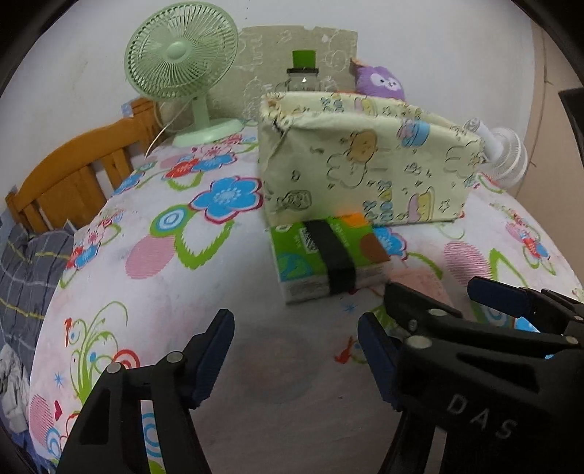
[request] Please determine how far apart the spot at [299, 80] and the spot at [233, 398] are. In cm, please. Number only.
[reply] 53.2
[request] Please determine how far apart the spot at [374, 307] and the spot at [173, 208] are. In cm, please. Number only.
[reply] 22.7
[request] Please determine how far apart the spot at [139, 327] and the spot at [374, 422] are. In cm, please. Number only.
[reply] 15.9
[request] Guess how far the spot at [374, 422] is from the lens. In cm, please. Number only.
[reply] 8.7
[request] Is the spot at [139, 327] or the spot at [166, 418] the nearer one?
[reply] spot at [166, 418]
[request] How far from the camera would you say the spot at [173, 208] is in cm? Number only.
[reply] 22.6
